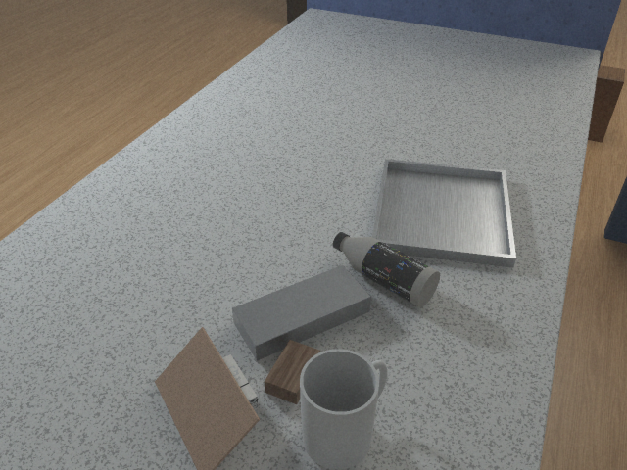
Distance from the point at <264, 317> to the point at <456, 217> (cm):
42.7
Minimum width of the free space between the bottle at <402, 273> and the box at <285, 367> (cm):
16.1
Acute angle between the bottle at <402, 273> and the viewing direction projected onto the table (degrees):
49
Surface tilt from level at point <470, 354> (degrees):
0
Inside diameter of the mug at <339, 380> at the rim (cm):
8.1
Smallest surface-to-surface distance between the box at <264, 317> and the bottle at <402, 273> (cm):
1.6
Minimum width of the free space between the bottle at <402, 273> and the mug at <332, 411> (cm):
17.0
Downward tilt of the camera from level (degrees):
40
